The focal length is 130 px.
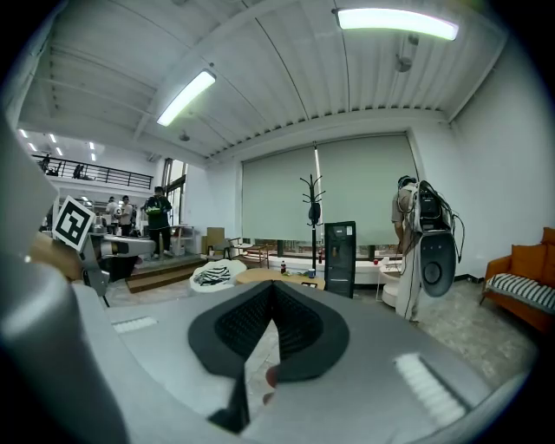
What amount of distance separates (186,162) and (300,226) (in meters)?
2.918

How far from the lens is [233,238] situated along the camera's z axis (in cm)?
263.6

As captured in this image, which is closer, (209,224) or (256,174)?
(256,174)

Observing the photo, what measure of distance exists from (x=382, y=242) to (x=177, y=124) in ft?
12.654

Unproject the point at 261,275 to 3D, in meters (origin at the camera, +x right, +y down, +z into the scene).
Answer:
(-0.153, 0.689, 1.406)

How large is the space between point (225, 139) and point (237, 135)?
0.280 meters

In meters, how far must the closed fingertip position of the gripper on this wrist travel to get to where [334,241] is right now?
1.570

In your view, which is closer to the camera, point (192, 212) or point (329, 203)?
point (329, 203)

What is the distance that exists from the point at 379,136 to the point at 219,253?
11.794ft

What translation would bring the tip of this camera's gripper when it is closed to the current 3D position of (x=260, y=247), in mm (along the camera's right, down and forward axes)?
(-217, 459, 1891)

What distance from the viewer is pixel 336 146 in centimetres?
199.0

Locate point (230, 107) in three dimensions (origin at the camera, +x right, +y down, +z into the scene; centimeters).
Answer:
(-66.8, -160.8, 158.3)

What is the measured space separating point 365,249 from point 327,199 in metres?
1.062

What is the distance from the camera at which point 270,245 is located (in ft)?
8.464

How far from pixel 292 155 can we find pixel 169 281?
3099 mm

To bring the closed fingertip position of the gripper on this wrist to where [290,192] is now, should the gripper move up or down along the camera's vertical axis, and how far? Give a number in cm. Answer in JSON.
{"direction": "up", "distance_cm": 44.5}

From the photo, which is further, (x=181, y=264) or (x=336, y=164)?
(x=181, y=264)

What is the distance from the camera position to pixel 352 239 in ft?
4.548

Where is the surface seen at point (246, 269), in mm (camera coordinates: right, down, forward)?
(-420, 813, 1844)

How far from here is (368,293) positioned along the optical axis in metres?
1.431

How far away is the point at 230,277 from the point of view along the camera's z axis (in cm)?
172.6

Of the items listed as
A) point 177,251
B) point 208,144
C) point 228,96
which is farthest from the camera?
point 177,251

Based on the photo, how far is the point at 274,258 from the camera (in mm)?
2338

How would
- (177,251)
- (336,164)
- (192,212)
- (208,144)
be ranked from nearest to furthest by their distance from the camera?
1. (336,164)
2. (208,144)
3. (177,251)
4. (192,212)

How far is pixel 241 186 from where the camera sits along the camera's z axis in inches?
110.90

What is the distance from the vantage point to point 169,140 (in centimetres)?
203.6

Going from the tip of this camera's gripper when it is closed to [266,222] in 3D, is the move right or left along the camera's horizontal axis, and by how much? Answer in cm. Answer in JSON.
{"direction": "left", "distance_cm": 15.5}
